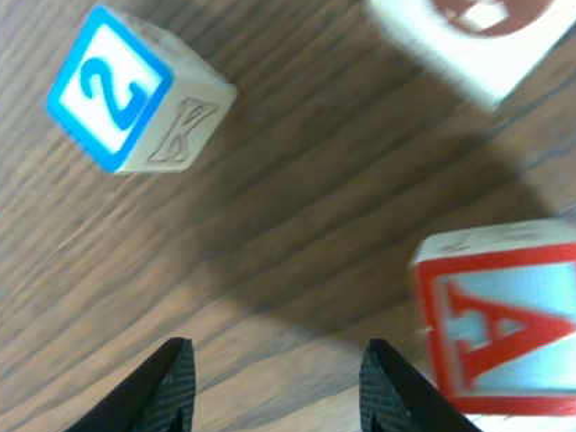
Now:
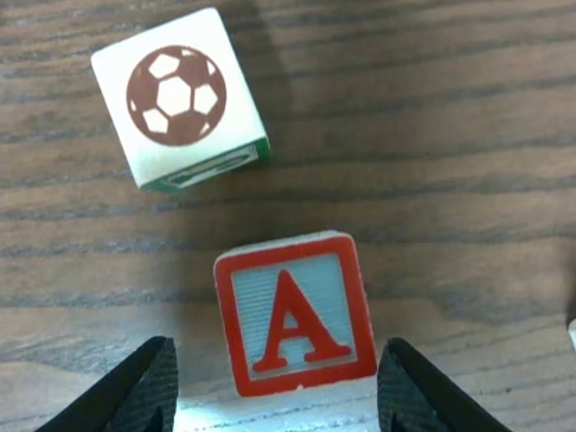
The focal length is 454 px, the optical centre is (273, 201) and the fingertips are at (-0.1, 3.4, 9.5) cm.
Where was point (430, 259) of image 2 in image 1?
out of view
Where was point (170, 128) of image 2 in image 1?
[509, 9]
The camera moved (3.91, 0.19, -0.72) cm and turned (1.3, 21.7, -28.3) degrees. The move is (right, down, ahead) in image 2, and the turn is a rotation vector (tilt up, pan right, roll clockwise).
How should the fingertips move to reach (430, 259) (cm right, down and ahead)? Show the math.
Same point in image 1: out of view, so can't triangulate
Estimated depth: about 12.2 cm
Right of the camera = (x - centre x) * depth / focal length = (430 - 273) * 12.2 / 454 = 4.2 cm
Down from the camera = (y - centre y) * depth / focal length = (259 - 201) * 12.2 / 454 = 1.6 cm
From the fingertips = (right, down, depth) - fingertips = (4.2, 1.6, 12.2) - (-0.1, 3.4, 9.5) = (4.3, -1.8, 2.7) cm
Is that point where the fingertips would close? no
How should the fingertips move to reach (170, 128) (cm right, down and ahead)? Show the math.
Same point in image 1: (509, 9)
Lens distortion: small
With the camera's turn undone = (509, 9) rotated by (-1.3, -21.7, 28.3) degrees = (373, 123)
Parallax in x = 373 - 170 = 203 px
Pixels from centre = 373 - 273 = 100 px
Depth = (focal length * move right - pixels from centre * move ahead) / parallax = (454 * 3.91 - 100 * (-0.72)) / 203 = (1775.14 - (-72)) / 203 = 1847.14 / 203 = 9.1 cm
Right of the camera = (x - centre x) * depth / focal length = (170 - 273) * 9.1 / 454 = -2.1 cm
Down from the camera = (y - centre y) * depth / focal length = (128 - 201) * 9.1 / 454 = -1.5 cm
From the fingertips = (right, down, depth) - fingertips = (-2.1, -1.5, 9.1) - (-0.1, 3.4, 9.5) = (-2.0, -4.9, -0.4) cm
Is that point where the fingertips would close? no
